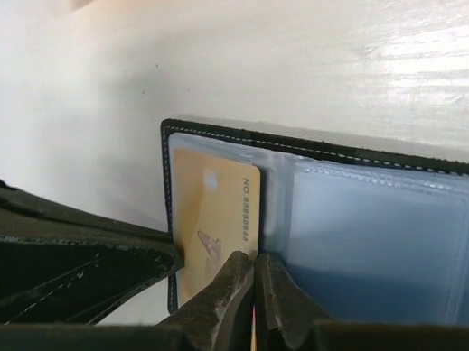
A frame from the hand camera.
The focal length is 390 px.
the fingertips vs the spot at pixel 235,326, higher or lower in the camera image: higher
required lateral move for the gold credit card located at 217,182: left
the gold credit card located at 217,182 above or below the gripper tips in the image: above
